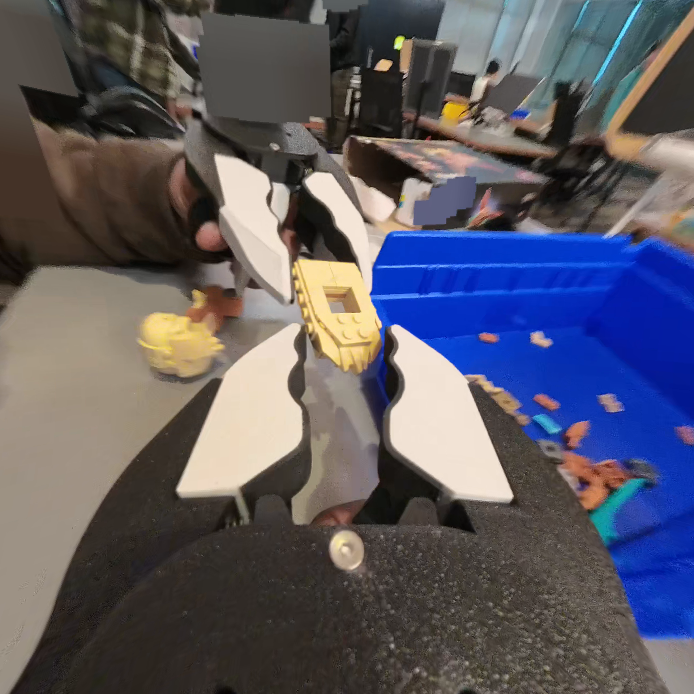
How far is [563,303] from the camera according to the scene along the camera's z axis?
11.97 inches

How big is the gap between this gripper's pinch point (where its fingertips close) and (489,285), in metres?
0.181

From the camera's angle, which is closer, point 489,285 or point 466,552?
point 466,552

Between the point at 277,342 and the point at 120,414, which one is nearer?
the point at 277,342

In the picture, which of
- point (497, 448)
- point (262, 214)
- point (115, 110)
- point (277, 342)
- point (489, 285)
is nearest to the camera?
point (497, 448)

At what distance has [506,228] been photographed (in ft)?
1.807

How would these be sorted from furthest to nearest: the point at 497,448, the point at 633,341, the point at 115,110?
the point at 115,110, the point at 633,341, the point at 497,448

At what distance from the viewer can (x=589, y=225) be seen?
3.378m

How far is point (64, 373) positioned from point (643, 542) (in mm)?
379

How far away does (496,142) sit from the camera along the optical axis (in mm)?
2029

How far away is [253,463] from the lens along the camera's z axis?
0.067 metres

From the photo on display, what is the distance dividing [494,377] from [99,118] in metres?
0.655

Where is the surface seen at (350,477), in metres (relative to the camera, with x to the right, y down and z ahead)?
(0.002, 0.082, 0.183)

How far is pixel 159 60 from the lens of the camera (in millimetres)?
1115

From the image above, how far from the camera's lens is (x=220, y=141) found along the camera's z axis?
16.4cm

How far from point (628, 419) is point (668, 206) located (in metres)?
4.260

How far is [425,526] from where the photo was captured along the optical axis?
0.054 meters

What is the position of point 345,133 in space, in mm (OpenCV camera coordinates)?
(-17, -2796, 3821)

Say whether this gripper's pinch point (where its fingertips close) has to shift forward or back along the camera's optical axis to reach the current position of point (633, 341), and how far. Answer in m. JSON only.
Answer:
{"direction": "forward", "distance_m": 0.151}

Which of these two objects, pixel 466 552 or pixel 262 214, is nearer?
pixel 466 552

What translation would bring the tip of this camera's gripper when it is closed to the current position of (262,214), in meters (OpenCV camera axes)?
(-0.042, -0.058, 0.001)

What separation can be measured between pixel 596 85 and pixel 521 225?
6738 mm

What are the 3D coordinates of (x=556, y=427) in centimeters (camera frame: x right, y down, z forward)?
(16.7, 6.4, 23.3)

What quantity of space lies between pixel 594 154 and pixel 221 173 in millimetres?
4695

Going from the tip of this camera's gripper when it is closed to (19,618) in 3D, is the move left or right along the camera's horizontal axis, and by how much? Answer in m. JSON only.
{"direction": "left", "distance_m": 0.136}

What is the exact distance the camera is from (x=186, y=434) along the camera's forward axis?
7.4 centimetres

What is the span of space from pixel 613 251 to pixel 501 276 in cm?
12.1
